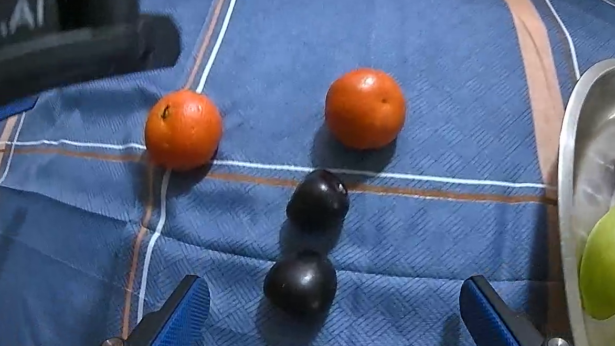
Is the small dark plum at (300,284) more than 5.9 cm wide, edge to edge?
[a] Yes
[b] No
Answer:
b
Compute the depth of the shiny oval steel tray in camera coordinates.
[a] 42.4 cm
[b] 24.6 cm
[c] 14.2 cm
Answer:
c
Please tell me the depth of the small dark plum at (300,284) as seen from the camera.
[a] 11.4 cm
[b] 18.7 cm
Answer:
a
